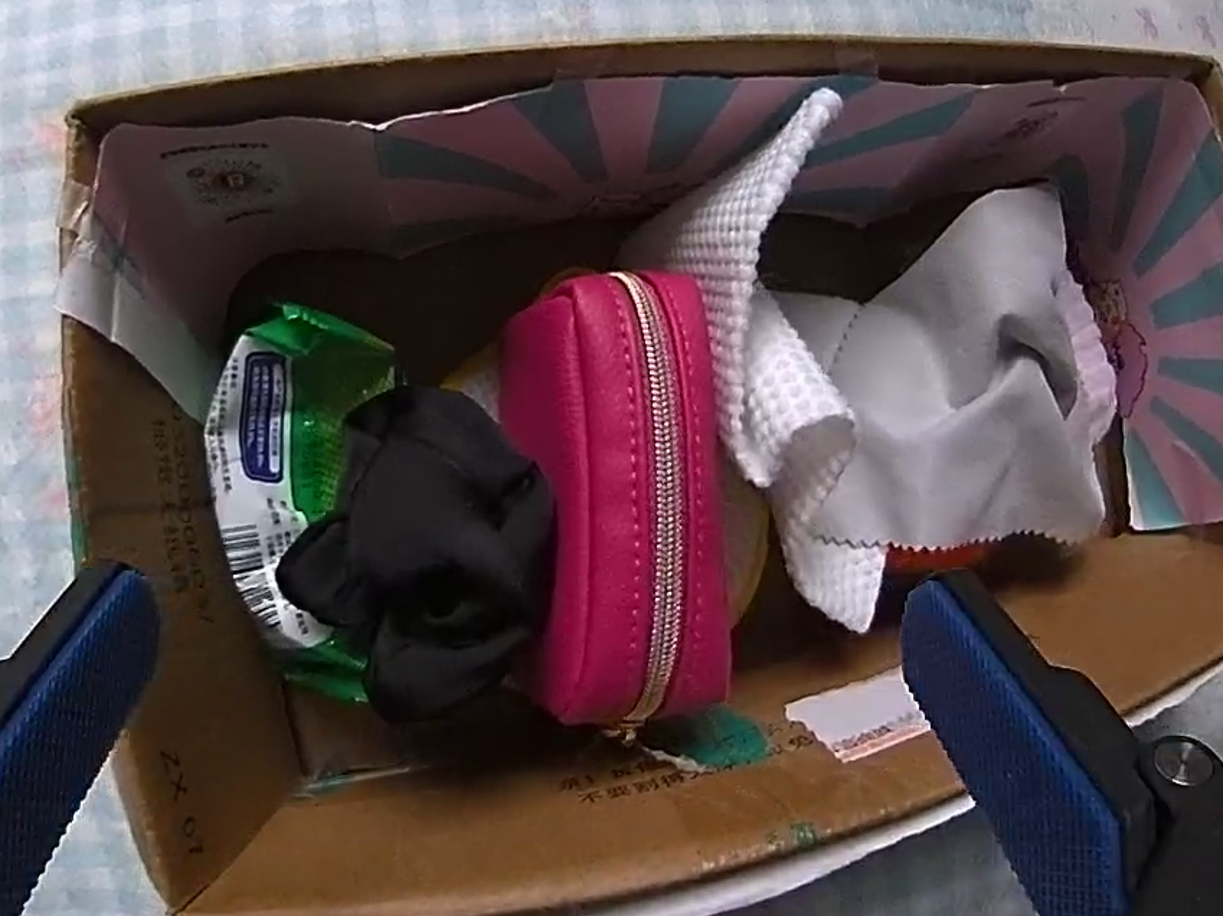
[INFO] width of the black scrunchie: 5.4 cm
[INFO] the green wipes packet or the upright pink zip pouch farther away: the green wipes packet
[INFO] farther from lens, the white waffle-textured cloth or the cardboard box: the white waffle-textured cloth
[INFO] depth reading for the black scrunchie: 16.0 cm
